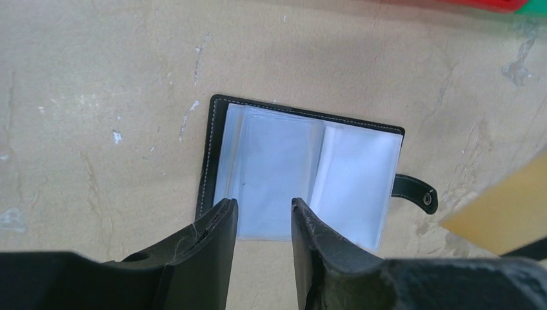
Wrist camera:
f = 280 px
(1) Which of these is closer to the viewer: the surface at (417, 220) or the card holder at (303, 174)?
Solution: The card holder at (303, 174)
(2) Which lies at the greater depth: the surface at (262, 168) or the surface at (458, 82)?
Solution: The surface at (458, 82)
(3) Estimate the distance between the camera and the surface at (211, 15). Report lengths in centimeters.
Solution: 18.0 cm
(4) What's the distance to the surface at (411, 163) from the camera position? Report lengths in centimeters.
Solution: 24.8 cm
